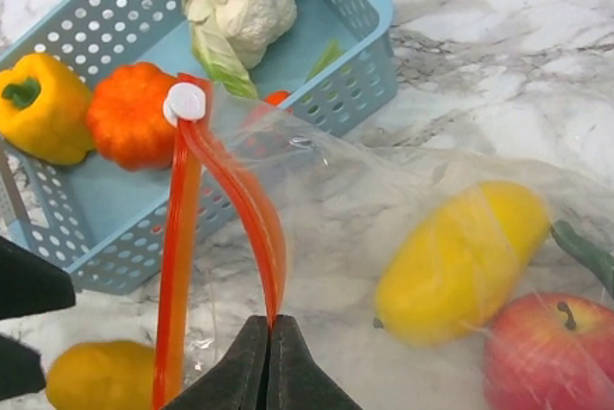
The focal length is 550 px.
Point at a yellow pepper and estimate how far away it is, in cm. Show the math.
Location: (38, 101)
Edge pixels: (12, 144), (78, 78)
Span in pixels = √((78 - 12)² + (144 - 78)²) = 93 px
Actual span ≈ 7.3 cm
Depth = focal length · actual span / span in pixels = 550 · 7.3 / 93 = 43.2 cm
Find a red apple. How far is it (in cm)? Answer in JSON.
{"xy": [565, 361], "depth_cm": 25.5}
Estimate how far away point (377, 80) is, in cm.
36.7
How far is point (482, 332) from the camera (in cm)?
28.5
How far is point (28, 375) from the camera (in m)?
0.16
